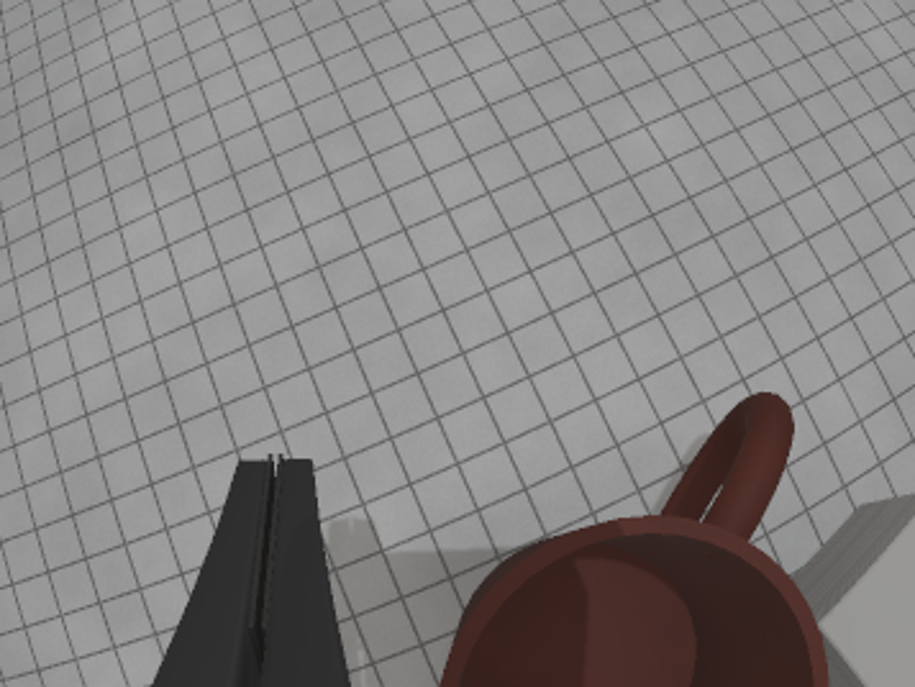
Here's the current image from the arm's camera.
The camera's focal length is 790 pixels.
(1) tcp to the mug along the approach axis, how far
(in cm)
Solution: About 1.0 centimetres
(2) does the cube fall within 30 centimetres of gripper tips
True or false?
Solution: True
(3) What's the along-axis gap between the gripper tips and the spot at pixel (570, 467)? (in cm)
Solution: About 6.1 centimetres
